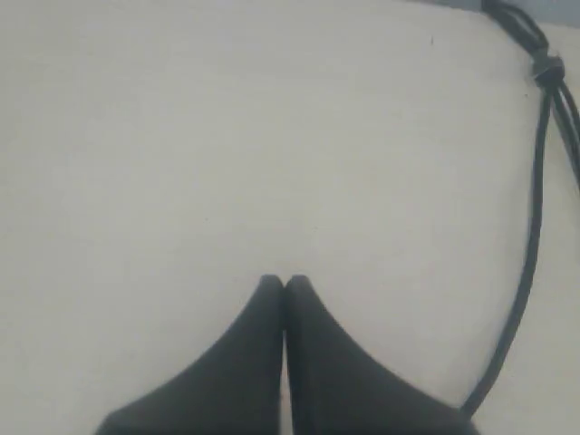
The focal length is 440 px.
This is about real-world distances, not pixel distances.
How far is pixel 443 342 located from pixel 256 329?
0.707 feet

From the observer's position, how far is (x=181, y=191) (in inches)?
12.00

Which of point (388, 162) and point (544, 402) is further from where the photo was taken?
point (388, 162)

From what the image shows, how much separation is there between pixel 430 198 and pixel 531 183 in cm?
9.9

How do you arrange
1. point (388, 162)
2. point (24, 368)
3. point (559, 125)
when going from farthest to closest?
point (559, 125)
point (388, 162)
point (24, 368)

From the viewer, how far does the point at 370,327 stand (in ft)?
0.872

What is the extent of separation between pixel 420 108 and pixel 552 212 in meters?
0.138

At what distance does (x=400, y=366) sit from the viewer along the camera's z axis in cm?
25.5

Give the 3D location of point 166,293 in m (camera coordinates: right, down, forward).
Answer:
(-0.071, 0.056, 0.260)

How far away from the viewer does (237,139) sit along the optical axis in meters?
0.344

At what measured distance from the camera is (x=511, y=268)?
308 millimetres

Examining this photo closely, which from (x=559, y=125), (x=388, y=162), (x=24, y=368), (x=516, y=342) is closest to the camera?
(x=24, y=368)

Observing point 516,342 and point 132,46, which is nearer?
point 516,342

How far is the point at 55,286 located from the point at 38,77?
0.639 feet

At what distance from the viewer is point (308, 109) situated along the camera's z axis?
0.379 m

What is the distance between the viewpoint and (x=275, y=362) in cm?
7.4

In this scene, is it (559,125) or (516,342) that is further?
(559,125)

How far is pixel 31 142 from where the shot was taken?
31.8 centimetres

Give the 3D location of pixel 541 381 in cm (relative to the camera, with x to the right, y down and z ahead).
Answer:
(14.8, 10.8, 26.3)

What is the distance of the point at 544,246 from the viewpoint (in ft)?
1.070

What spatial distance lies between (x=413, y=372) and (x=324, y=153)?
168 mm

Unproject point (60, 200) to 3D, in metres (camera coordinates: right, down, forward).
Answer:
(-0.146, 0.002, 0.289)

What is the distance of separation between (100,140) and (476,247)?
0.280 metres
